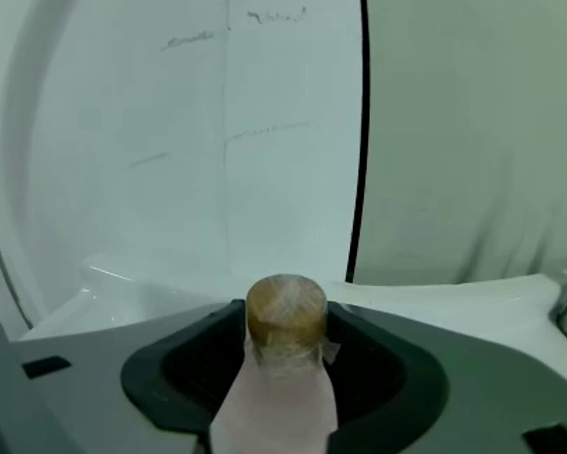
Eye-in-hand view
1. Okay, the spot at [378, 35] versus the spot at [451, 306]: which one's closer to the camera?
the spot at [378, 35]
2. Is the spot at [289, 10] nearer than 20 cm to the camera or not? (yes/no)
yes
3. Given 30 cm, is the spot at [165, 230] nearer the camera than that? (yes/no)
yes
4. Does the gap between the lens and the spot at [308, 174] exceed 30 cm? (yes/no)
no
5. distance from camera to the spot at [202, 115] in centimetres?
13.3 cm
